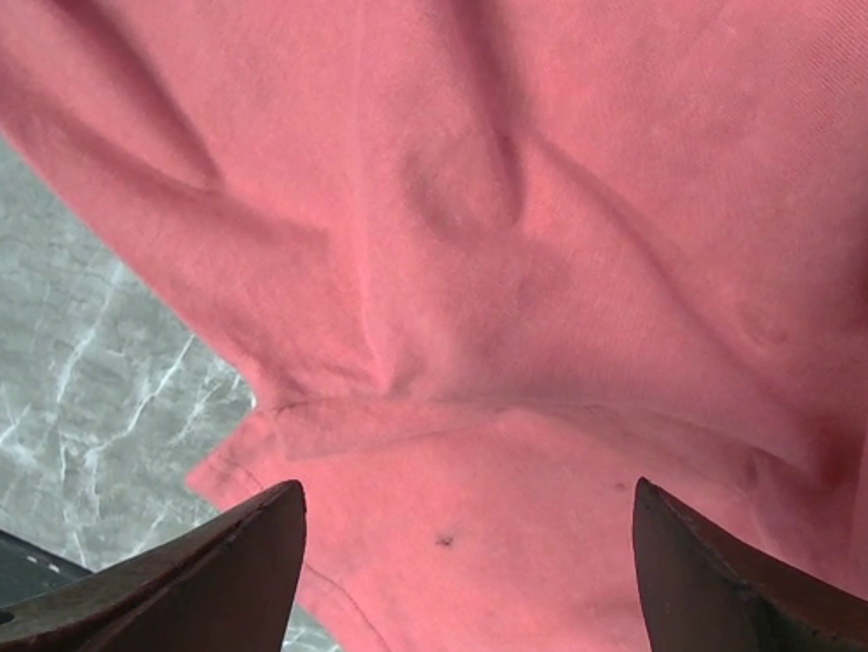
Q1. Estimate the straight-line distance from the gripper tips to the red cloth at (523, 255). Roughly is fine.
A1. roughly 66mm

